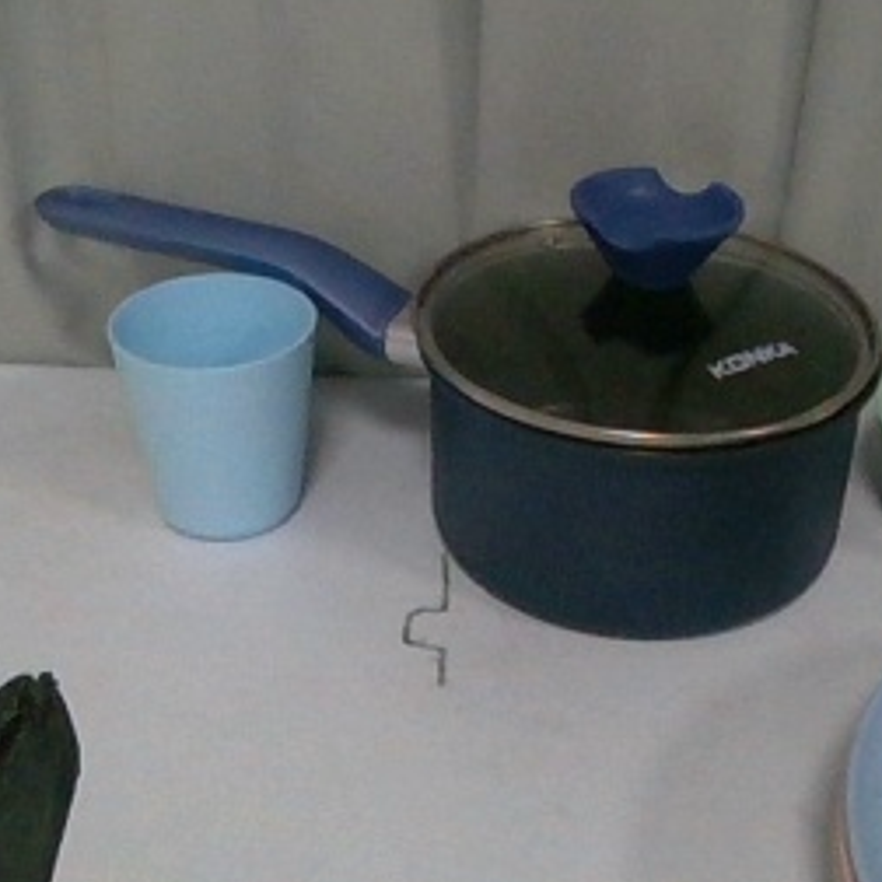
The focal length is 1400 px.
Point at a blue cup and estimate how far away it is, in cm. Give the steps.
Position in the image: (232, 411)
Opposite edges: (213, 274), (213, 537)
Size in pixels = 537 - 274 = 263 px
True size ≈ 10.2 cm
Distance from the camera = focal length × true size / size in pixels = 1400 × 10.2 / 263 = 54.3 cm
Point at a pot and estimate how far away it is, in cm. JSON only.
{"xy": [684, 488], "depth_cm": 45.7}
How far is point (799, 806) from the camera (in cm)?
42.9
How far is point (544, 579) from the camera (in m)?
0.494
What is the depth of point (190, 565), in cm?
53.0
